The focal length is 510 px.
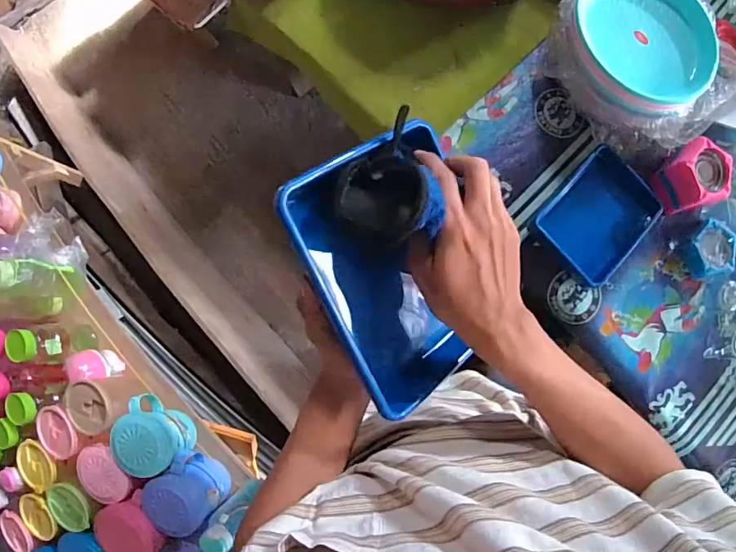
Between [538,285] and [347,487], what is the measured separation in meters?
0.649

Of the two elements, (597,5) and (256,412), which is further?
(256,412)

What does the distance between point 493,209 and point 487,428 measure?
8.43 inches

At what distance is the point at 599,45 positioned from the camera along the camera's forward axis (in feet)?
2.586

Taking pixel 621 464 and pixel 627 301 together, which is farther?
pixel 627 301

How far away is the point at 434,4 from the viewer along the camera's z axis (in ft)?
3.272

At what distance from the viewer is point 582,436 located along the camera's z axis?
375 mm

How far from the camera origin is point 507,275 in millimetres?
397

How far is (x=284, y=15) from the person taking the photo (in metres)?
1.038

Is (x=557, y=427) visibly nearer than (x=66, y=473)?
Yes

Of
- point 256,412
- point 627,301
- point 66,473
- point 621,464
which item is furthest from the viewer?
point 256,412

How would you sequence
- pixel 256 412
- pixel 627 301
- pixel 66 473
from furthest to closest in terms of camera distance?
pixel 256 412 > pixel 627 301 > pixel 66 473

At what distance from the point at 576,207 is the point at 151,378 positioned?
85.9 centimetres

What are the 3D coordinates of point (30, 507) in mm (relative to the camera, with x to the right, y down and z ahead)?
(-593, 434, 688)

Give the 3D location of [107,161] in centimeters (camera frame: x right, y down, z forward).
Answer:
(-85.1, -35.8, 146.8)

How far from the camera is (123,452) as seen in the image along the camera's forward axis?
0.684 meters

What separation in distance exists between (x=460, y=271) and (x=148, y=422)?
1.822ft

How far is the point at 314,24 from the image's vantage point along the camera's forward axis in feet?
3.361

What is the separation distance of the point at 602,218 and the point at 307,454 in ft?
2.322

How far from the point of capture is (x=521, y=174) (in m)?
0.939

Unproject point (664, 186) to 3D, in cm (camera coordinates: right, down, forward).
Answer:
(58.8, -16.2, 86.9)

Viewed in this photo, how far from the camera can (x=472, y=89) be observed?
3.194 ft

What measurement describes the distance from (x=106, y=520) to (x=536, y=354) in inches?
27.69
